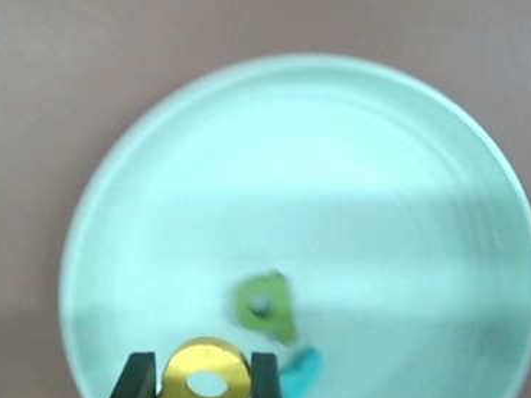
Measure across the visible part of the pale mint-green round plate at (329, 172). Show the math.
Actual size: about 13.6 cm
Opposite edges: (289, 361), (341, 56)
Size in the image = sqrt((341 - 289)^2 + (361 - 56)^2) = 309 px
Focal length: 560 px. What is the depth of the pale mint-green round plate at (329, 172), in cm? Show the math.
Distance = focal length * actual size / size in the image = 560 * 13.6 / 309 = 24.6 cm
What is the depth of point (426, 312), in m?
0.25
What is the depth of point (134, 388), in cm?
13.8
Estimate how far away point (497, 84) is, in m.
0.25
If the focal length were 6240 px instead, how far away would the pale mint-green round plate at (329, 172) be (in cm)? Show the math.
Distance = focal length * actual size / size in the image = 6240 * 13.6 / 309 = 274.6 cm
